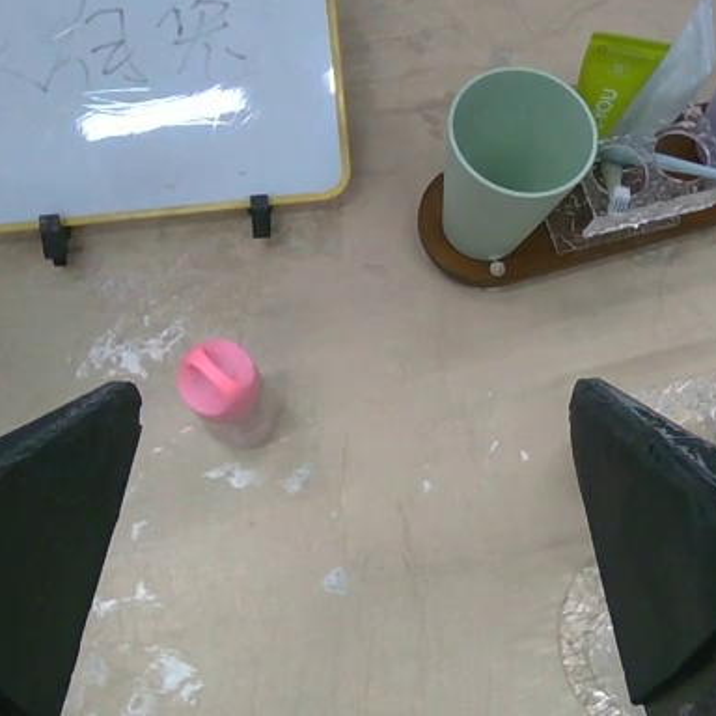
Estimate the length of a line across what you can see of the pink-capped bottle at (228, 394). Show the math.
Actual size ≈ 3.7 cm
Edge pixels: (195, 411), (260, 379)
Apparent size = √((260 - 195)² + (411 - 379)²) = 72 px
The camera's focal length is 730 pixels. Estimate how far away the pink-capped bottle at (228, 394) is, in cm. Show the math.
Distance = focal length × actual size / apparent size = 730 × 3.7 / 72 = 37.5 cm
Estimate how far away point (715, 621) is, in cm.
8.3
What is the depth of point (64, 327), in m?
0.514
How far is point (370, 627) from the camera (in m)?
0.459
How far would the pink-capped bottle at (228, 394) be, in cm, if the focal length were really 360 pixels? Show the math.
Distance = focal length × actual size / apparent size = 360 × 3.7 / 72 = 18.5 cm
